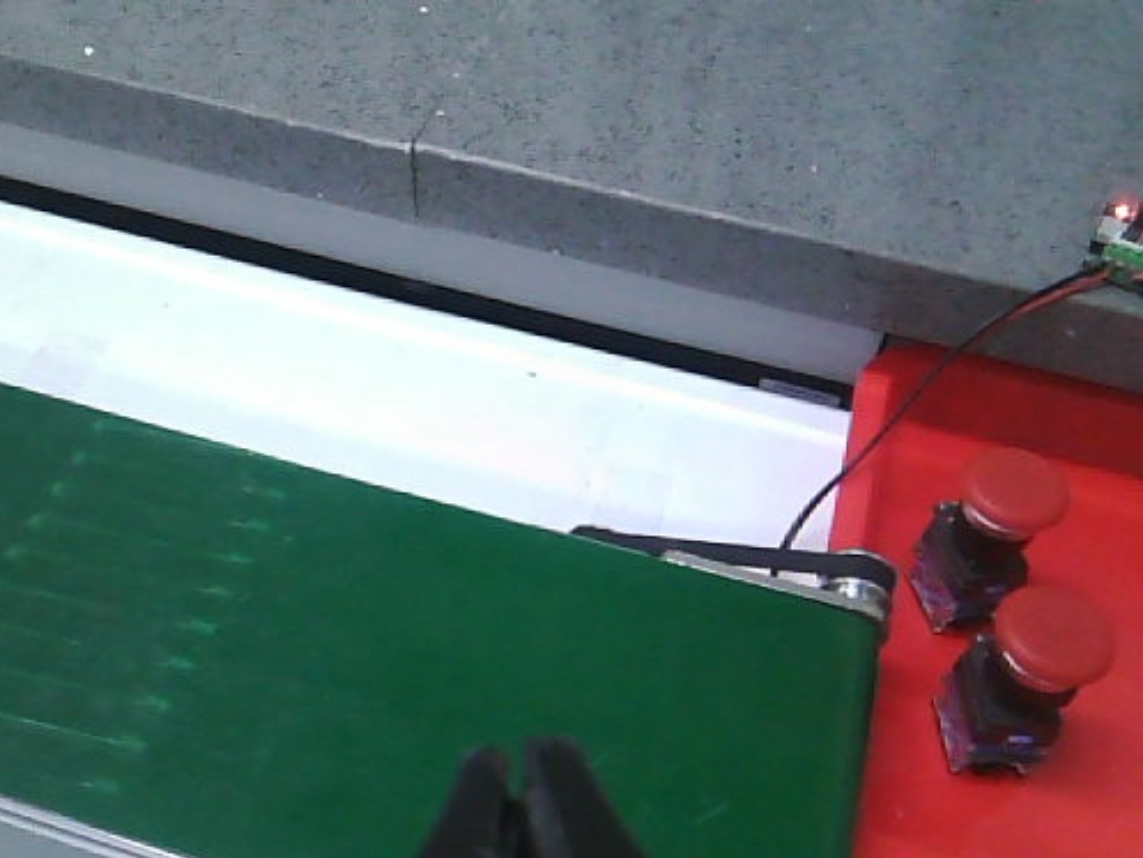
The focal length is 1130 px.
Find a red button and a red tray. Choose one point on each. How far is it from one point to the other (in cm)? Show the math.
Red button: at (1056, 638), depth ≈ 36.9 cm
Red tray: at (1123, 845), depth ≈ 40.4 cm
Gap across the image ≈ 8.6 cm
Depth gap = 40.4 − 36.9 = 3.5 cm
Distance = √(gap across the image² + depth gap²) = √(8.6² + 3.5²) = 9.3 cm
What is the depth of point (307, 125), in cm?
50.0
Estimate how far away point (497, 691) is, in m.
0.361
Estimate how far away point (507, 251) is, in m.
0.533
